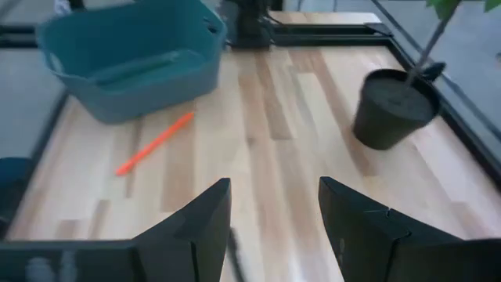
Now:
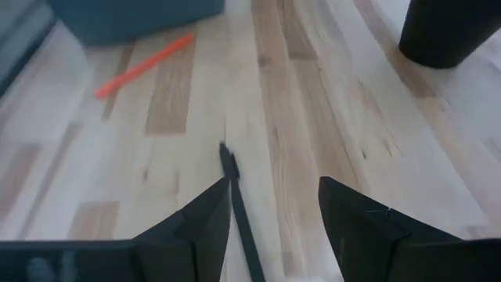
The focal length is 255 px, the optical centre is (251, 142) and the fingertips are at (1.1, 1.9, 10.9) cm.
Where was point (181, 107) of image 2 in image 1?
[188, 185]
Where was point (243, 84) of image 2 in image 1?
[236, 163]
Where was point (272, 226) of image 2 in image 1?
out of view
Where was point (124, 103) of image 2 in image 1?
[142, 181]
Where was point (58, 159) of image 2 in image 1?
[94, 234]
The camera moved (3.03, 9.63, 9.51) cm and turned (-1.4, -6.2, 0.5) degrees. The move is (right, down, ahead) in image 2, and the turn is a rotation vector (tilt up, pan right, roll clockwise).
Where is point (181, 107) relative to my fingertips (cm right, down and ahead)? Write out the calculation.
In image 1: (188, 185)
Lens distortion: small
Without the rotation = (188, 185) rotated by (1.4, 6.2, -0.5) degrees = (217, 178)
Disparity in y = 178 − 107 = 71 px
Pixels from centre = 178 − 142 = 36 px
Depth = (focal length × move down − pixels from centre × move ahead) / disparity = (255 × 9.63 − 36 × 9.51) / 71 = (2455.65 − 342.36) / 71 = 2113.29 / 71 = 29.8 cm
Right of the camera = (x − centre x) × depth / focal length = (181 − 251) × 29.8 / 255 = -8.2 cm
Down from the camera = (y − centre y) × depth / focal length = (107 − 142) × 29.8 / 255 = -4.1 cm
From the fingertips = (right, down, depth) − fingertips = (-8.2, -4.1, 29.8) − (1.1, 1.9, 10.9) = (-9.3, -6.0, 18.9) cm
Is that point where the fingertips would close? no
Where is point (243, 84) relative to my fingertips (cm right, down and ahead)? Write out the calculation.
In image 1: (236, 163)
Lens distortion: small
Without the rotation = (236, 163) rotated by (1.4, 6.2, -0.5) degrees = (264, 157)
Disparity in y = 157 − 84 = 73 px
Pixels from centre = 157 − 142 = 15 px
Depth = (focal length × move down − pixels from centre × move ahead) / disparity = (255 × 9.63 − 15 × 9.51) / 73 = (2455.65 − 142.65) / 73 = 2313 / 73 = 31.7 cm
Right of the camera = (x − centre x) × depth / focal length = (243 − 251) × 31.7 / 255 = -1.0 cm
Down from the camera = (y − centre y) × depth / focal length = (84 − 142) × 31.7 / 255 = -7.2 cm
From the fingertips = (right, down, depth) − fingertips = (-1.0, -7.2, 31.7) − (1.1, 1.9, 10.9) = (-2.1, -9.1, 20.8) cm
Is that point where the fingertips would close? no
